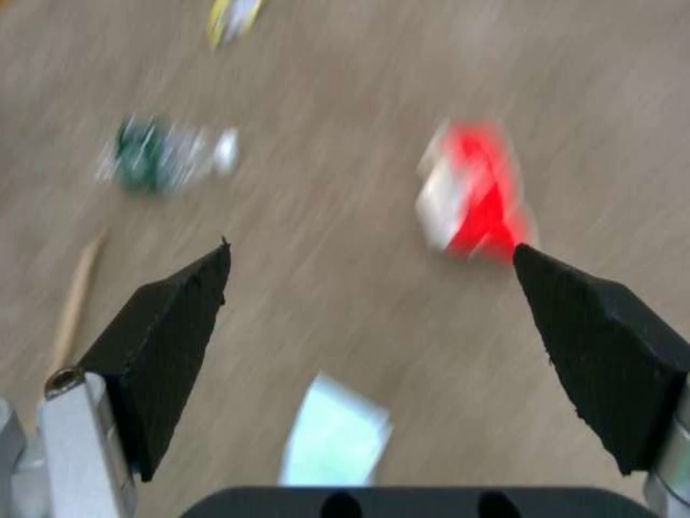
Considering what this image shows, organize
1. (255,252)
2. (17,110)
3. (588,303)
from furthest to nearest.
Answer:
(17,110)
(255,252)
(588,303)

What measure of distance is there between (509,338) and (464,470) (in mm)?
117

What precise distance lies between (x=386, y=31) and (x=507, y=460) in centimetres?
47.9

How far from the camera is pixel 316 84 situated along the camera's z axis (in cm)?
53.0

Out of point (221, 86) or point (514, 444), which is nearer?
point (514, 444)

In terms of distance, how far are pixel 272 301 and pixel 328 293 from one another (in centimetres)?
6.9

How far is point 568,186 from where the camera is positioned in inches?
17.10

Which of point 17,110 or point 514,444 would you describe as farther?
point 17,110

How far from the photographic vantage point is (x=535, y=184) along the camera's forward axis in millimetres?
440

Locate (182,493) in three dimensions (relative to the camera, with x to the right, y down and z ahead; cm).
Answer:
(-17.4, 18.7, 37.0)

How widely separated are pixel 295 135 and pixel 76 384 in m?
0.462

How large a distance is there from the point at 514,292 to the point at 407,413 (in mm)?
162

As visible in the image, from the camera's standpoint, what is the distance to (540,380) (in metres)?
0.368

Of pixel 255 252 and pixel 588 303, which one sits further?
pixel 255 252

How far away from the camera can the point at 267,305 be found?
426 mm

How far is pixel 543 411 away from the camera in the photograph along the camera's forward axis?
358mm

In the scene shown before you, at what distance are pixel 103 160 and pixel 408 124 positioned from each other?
45.9 cm

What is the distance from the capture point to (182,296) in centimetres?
9.4

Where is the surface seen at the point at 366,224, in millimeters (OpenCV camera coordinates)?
(28, -33, 447)

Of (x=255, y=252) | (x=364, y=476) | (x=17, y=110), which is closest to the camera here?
(x=364, y=476)

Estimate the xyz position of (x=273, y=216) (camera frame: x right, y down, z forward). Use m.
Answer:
(-0.095, -0.042, 0.465)

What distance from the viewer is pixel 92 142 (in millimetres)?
543

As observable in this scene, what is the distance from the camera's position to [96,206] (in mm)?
503
